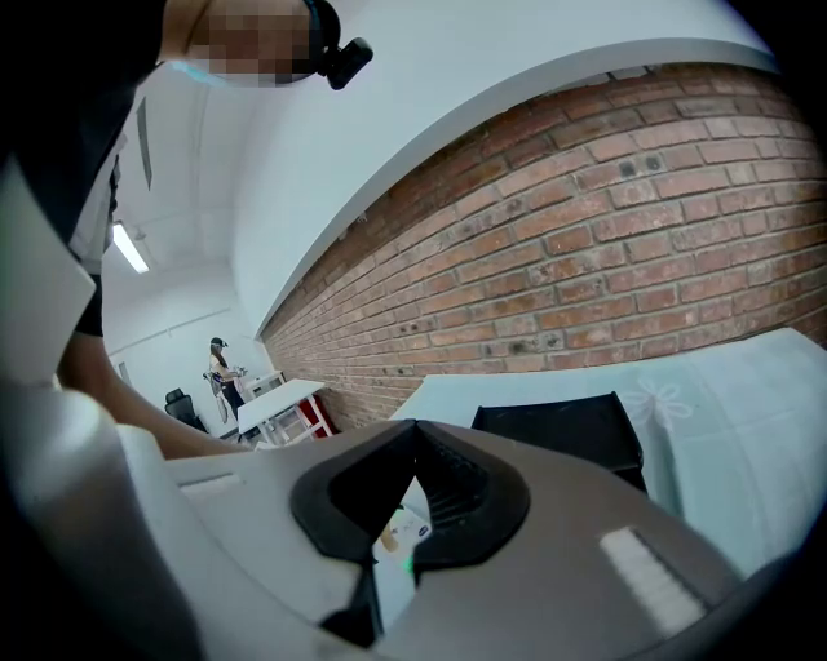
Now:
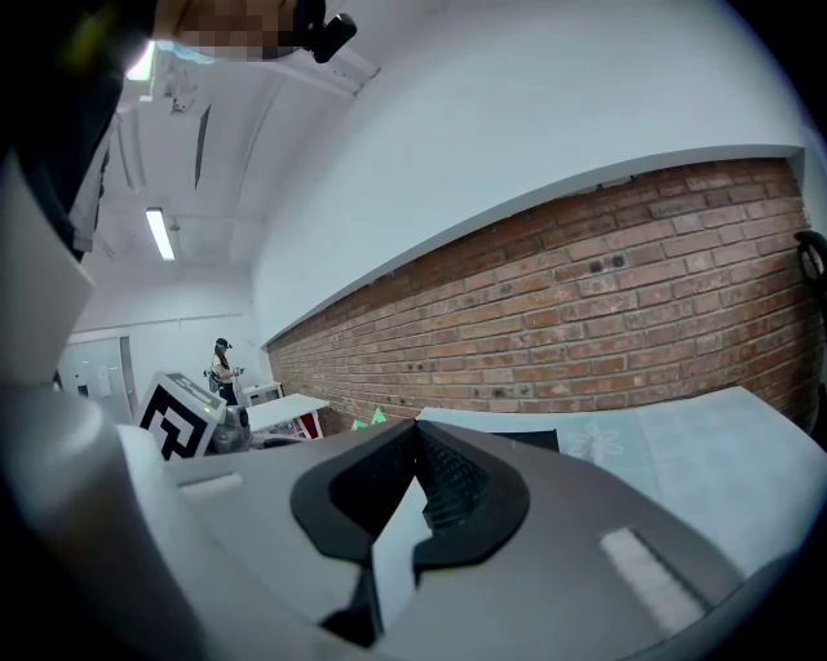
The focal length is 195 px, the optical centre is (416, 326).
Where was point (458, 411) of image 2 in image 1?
[467, 375]
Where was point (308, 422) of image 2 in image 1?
[306, 409]
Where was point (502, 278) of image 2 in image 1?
[506, 192]
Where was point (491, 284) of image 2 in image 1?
[493, 203]
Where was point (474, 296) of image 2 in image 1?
[472, 222]
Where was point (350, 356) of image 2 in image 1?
[336, 329]
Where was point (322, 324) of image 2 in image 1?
[302, 299]
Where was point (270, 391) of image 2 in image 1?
[273, 381]
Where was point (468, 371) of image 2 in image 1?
[475, 324]
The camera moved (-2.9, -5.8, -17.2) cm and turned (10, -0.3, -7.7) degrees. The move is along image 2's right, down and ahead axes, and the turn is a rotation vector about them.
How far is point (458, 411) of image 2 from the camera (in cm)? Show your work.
Same point in image 1: (467, 375)
Lens distortion: small
Without the rotation = (467, 375) rotated by (-10, 0.3, 7.7) degrees = (462, 420)
Parallax in y = 420 − 411 = 9 px, too small to triangulate
Depth by eye ≈ 76.5 cm
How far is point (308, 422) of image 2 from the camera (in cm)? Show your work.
Same point in image 1: (306, 409)
Lens distortion: too large to triangulate
Depth by eye ≈ 128.7 cm
